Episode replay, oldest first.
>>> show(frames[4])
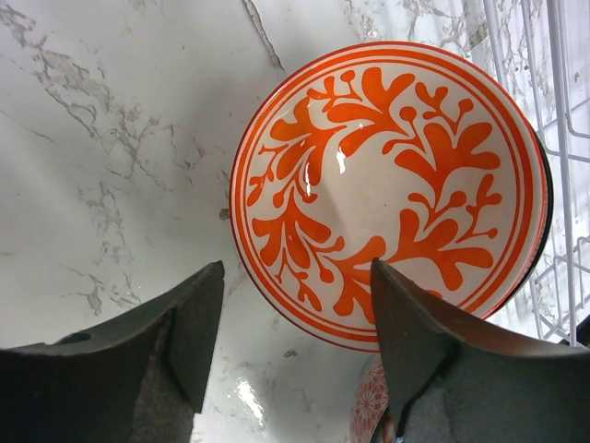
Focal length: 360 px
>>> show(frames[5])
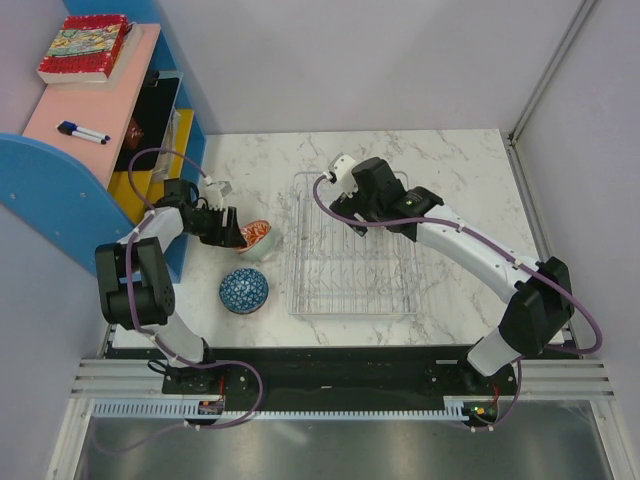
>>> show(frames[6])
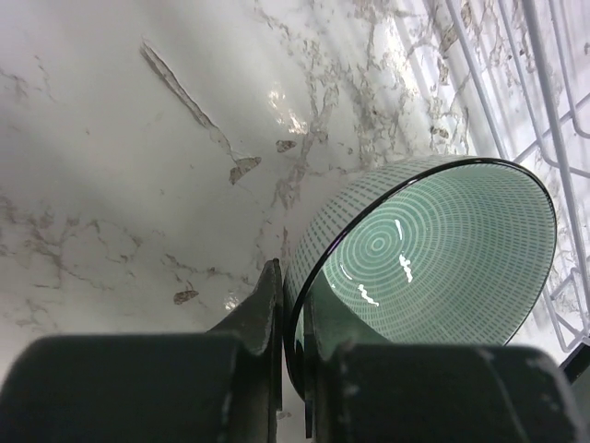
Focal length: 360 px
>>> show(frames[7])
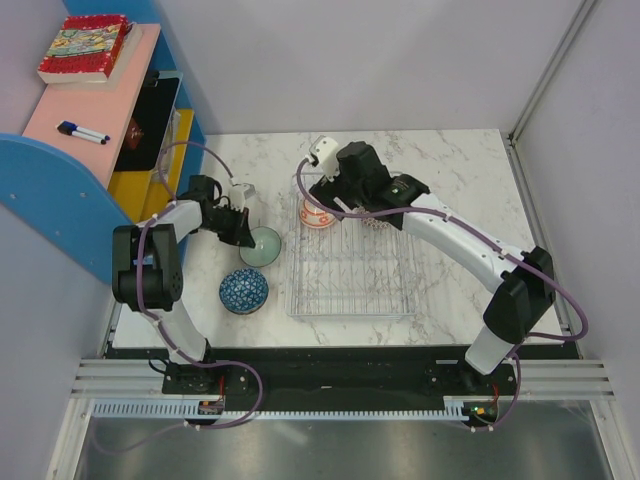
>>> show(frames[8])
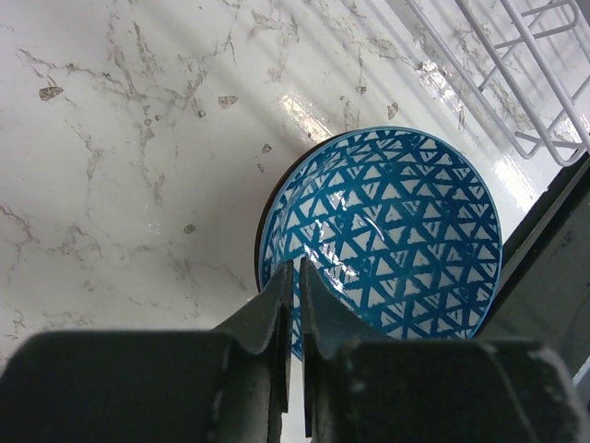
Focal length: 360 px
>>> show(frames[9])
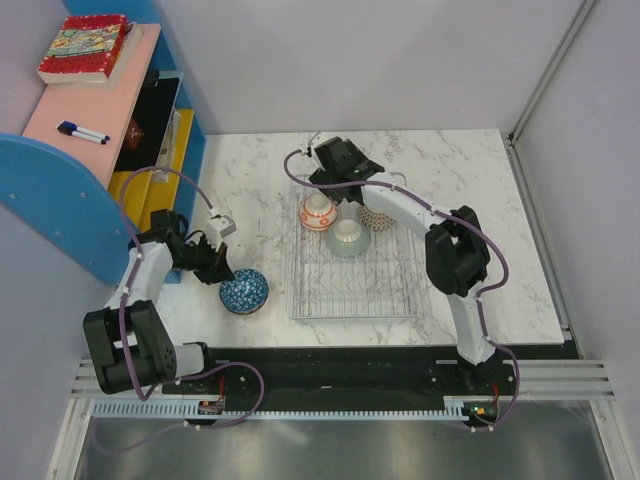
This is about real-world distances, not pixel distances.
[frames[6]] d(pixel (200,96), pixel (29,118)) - 5.8 centimeters.
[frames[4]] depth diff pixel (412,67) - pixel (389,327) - 2.0 centimeters.
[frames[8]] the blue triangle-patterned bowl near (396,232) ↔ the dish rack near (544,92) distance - 17.3 centimeters.
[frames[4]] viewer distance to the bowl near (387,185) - 17.7 centimeters.
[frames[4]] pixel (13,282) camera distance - 14.8 centimeters.
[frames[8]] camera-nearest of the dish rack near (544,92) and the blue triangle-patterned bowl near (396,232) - The blue triangle-patterned bowl.
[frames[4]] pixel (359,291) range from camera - 16.5 centimeters.
